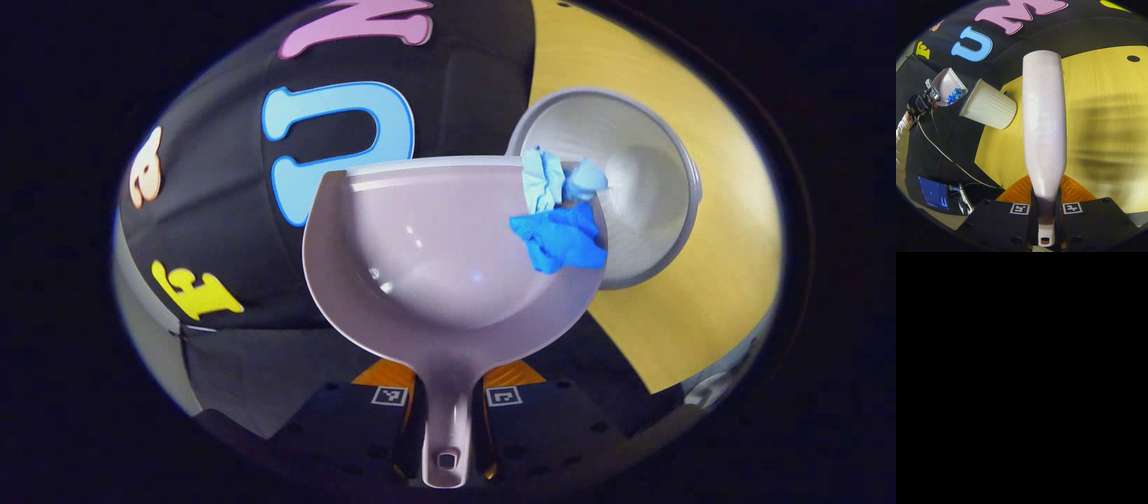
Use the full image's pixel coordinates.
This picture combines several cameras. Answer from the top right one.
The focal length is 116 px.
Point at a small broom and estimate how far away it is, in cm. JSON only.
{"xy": [1043, 125], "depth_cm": 8.7}
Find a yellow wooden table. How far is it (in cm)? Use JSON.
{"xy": [1126, 132], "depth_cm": 20.7}
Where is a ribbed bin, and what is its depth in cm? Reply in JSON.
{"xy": [989, 105], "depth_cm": 44.2}
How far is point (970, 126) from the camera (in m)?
0.881
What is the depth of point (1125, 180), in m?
0.176
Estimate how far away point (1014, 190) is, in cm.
9.7
